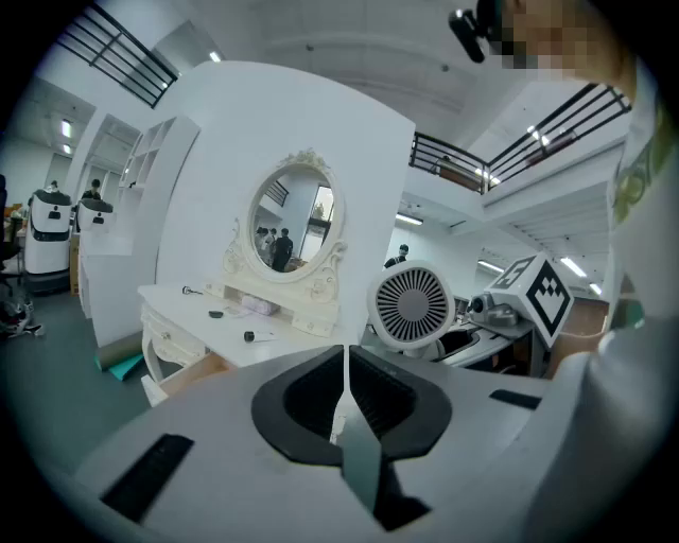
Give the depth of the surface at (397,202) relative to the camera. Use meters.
Approx. 0.757 meters

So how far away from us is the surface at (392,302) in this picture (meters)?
Approx. 0.126 meters

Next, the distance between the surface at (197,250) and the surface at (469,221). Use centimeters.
Approx. 395.9 centimeters

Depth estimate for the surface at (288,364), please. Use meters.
Approx. 0.077 meters

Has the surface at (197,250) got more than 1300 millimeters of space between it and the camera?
No

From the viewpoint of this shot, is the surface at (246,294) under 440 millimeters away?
No

